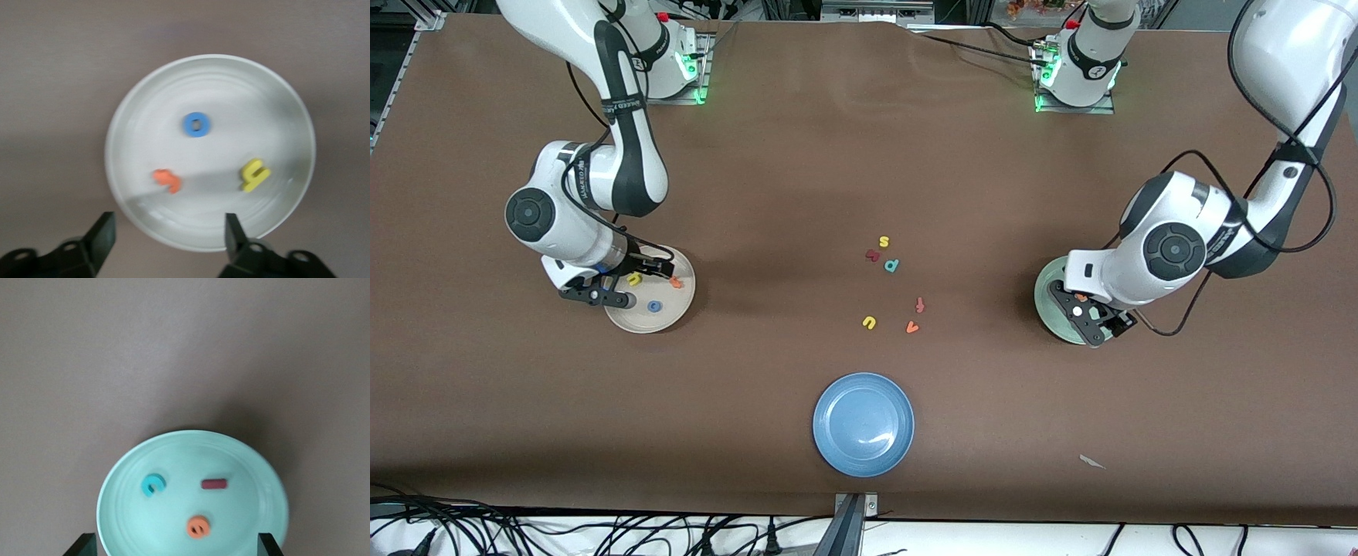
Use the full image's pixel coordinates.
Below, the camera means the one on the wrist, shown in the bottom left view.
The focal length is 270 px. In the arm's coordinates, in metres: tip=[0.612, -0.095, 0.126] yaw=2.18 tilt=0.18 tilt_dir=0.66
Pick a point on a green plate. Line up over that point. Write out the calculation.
Green plate: at (129, 546)
Spot straight below the gripper: (183, 463)
Offset right in the image ≈ -0.064 m
Offset up in the image ≈ -0.093 m
Image right, in the arm's axes = (cos(yaw), sin(yaw)) = (cos(2.18), sin(2.18)) = (-0.572, 0.820)
Image up, in the arm's axes = (-sin(yaw), cos(yaw)) = (-0.820, -0.572)
Move = offset right · image right + offset up · image up = -0.064 · (-0.572, 0.820) + (-0.093) · (-0.820, -0.572) = (0.113, 0.001) m
Goal = tip + move = (0.612, -0.095) + (0.113, 0.001) = (0.725, -0.094) m
Distance to move = √(0.113² + 0.001²) = 0.113 m
Lined up before moving (within 0.02 m)? 0.113 ≥ 0.02, so no
